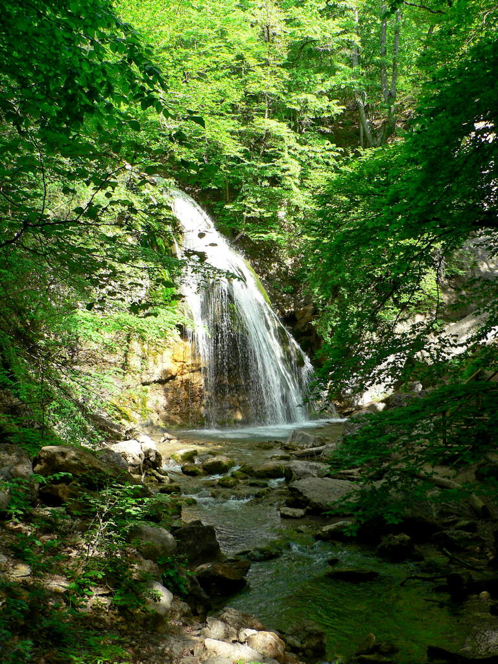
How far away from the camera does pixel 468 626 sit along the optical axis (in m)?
4.10

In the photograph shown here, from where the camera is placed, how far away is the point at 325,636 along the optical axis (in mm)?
4066

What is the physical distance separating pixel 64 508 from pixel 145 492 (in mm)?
1766

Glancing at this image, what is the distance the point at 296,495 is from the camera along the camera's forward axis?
7.30m

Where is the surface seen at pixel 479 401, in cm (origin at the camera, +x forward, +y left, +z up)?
(351, -184, -55)

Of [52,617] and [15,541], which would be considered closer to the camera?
[52,617]

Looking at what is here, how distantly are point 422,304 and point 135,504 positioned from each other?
47.1ft

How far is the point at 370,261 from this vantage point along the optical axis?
18.2ft

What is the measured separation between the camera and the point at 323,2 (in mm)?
23016

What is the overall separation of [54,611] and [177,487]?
4.84 m

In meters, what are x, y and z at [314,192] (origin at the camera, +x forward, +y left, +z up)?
(18.98, -2.84, 6.02)

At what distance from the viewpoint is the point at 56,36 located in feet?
8.42

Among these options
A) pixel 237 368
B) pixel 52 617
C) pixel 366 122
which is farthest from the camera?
pixel 366 122

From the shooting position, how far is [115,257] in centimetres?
316

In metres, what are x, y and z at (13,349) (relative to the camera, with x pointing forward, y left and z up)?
(4.30, 2.30, -0.17)

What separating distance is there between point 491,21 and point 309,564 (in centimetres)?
639

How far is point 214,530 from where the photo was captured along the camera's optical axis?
17.3 ft

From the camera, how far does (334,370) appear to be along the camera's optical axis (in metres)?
4.57

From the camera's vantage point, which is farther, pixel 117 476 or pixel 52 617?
pixel 117 476

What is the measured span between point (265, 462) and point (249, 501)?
2132mm

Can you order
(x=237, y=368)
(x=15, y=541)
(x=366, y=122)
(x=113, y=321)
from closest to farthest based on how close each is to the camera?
(x=15, y=541) < (x=113, y=321) < (x=237, y=368) < (x=366, y=122)

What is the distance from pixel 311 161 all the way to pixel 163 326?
14286mm

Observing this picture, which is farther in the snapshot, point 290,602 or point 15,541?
point 290,602
